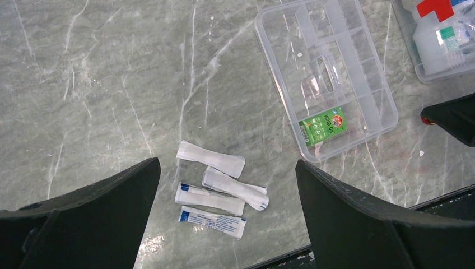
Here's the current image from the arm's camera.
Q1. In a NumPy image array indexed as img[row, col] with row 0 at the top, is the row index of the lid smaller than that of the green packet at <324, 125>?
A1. yes

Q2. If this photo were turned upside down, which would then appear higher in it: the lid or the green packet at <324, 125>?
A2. the green packet

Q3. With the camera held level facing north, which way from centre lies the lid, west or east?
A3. east

